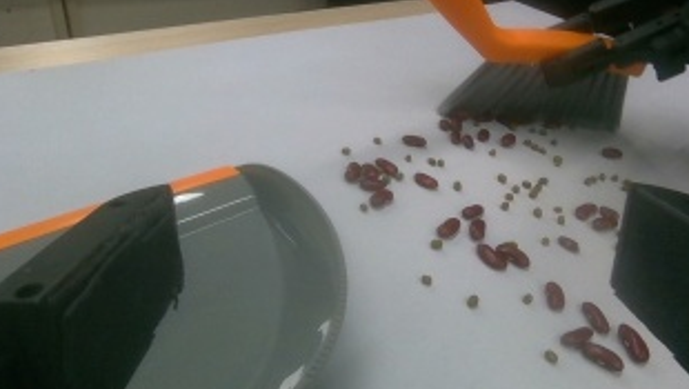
Operator: Camera-to-surface at <476, 27> range?
Options: 29.7 centimeters | 18.7 centimeters
Robot: 29.7 centimeters
Operator: camera distance: the surface at <570, 58> less than the surface at <112, 332>?
Options: No | Yes
Robot: No
Operator: Can you tell if the surface at <272, 334> is closer to the camera than the surface at <534, 265>?
Options: No | Yes
Robot: Yes
